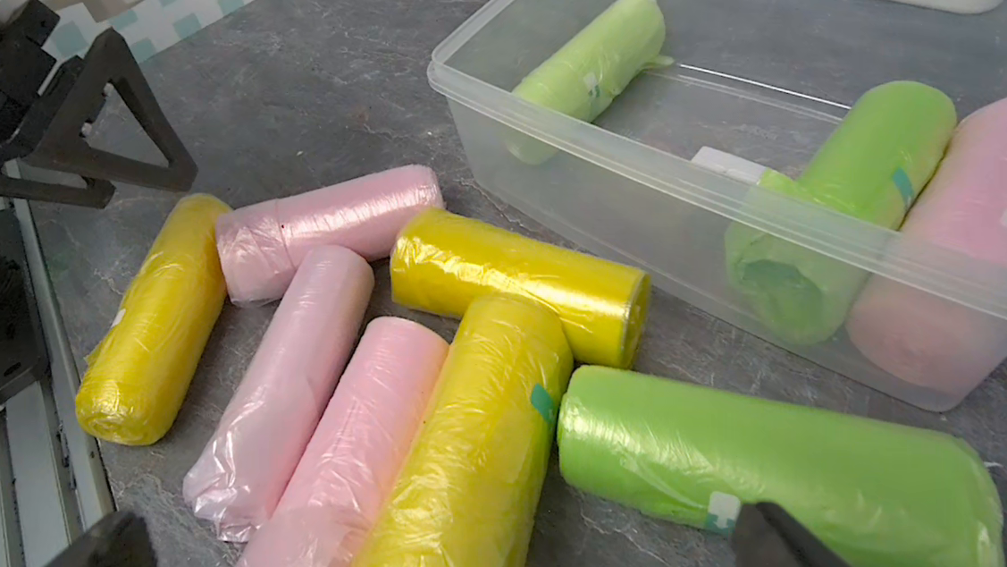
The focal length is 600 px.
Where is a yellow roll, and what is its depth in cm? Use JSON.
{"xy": [440, 562], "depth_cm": 20.9}
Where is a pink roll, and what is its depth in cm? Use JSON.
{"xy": [238, 476], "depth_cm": 25.7}
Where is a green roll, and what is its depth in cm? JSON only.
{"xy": [684, 450], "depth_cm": 22.7}
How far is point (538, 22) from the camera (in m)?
0.405
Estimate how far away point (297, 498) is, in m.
0.247
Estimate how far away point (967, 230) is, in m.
0.257
